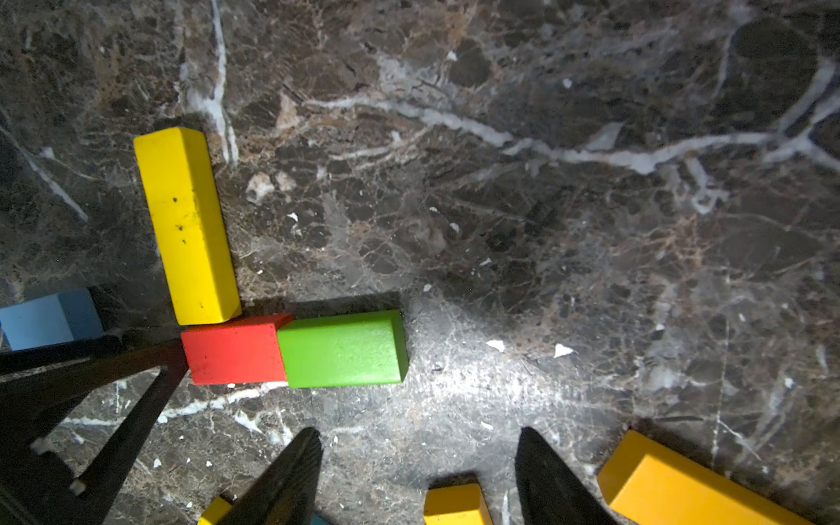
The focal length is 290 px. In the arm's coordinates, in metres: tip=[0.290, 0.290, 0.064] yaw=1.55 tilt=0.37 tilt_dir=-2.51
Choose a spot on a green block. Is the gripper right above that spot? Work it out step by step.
Green block: pixel (342, 351)
Spot straight below the gripper: (442, 358)
Offset right in the picture ≈ -0.045 m
Offset up in the picture ≈ 0.006 m
Picture right, in the arm's axes = (cos(yaw), sin(yaw)) = (cos(1.55), sin(1.55)) = (0.021, 1.000)
Picture up, in the arm's axes = (-sin(yaw), cos(yaw)) = (-1.000, 0.021)
Move = offset right × picture right + offset up × picture up = -0.045 × (0.021, 1.000) + 0.006 × (-1.000, 0.021) = (-0.007, -0.045) m
New position = tip + move = (0.290, 0.290) + (-0.007, -0.045) = (0.283, 0.245) m
Length of the move = √((-0.007)² + (-0.045)²) = 0.046 m
Lined up (within 0.02 m)? 0.046 ≥ 0.02, so no
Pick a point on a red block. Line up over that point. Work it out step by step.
Red block: pixel (232, 351)
Spot straight below the gripper: (442, 358)
Offset right in the picture ≈ -0.108 m
Offset up in the picture ≈ -0.001 m
Picture right, in the arm's axes = (cos(yaw), sin(yaw)) = (cos(1.55), sin(1.55)) = (0.021, 1.000)
Picture up, in the arm's axes = (-sin(yaw), cos(yaw)) = (-1.000, 0.021)
Move = offset right × picture right + offset up × picture up = -0.108 × (0.021, 1.000) + (-0.001) × (-1.000, 0.021) = (-0.001, -0.108) m
New position = tip + move = (0.290, 0.290) + (-0.001, -0.108) = (0.289, 0.182) m
Length of the move = √((-0.001)² + (-0.108)²) = 0.108 m
Lined up before moving (within 0.02 m)? 0.108 ≥ 0.02, so no
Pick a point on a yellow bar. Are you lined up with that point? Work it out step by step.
Yellow bar: pixel (173, 157)
Spot straight below the gripper: (442, 358)
Offset right in the picture ≈ -0.128 m
Offset up in the picture ≈ 0.089 m
Picture right, in the arm's axes = (cos(yaw), sin(yaw)) = (cos(1.55), sin(1.55)) = (0.021, 1.000)
Picture up, in the arm's axes = (-sin(yaw), cos(yaw)) = (-1.000, 0.021)
Move = offset right × picture right + offset up × picture up = -0.128 × (0.021, 1.000) + 0.089 × (-1.000, 0.021) = (-0.092, -0.126) m
New position = tip + move = (0.290, 0.290) + (-0.092, -0.126) = (0.198, 0.164) m
Length of the move = √((-0.092)² + (-0.126)²) = 0.156 m
Lined up (within 0.02 m)? 0.156 ≥ 0.02, so no
